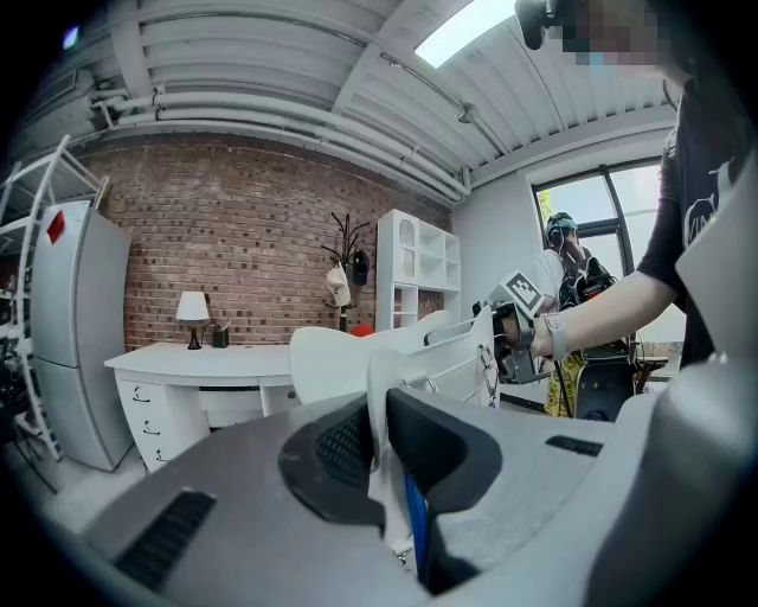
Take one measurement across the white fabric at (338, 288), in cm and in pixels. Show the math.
Actual span ≈ 26.5 cm
Endpoints: (333, 268), (342, 304)
Span in pixels = √((342 − 333)² + (304 − 268)²) = 37 px
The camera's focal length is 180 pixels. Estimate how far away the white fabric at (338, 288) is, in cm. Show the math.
Distance = focal length × actual span ÷ span in pixels = 180 × 26.5 ÷ 37 = 128.9 cm
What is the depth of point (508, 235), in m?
1.728
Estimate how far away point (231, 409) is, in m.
0.948
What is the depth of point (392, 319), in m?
1.459
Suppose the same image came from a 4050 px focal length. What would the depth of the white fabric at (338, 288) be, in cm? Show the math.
Distance = focal length × actual span ÷ span in pixels = 4050 × 26.5 ÷ 37 = 2900.7 cm
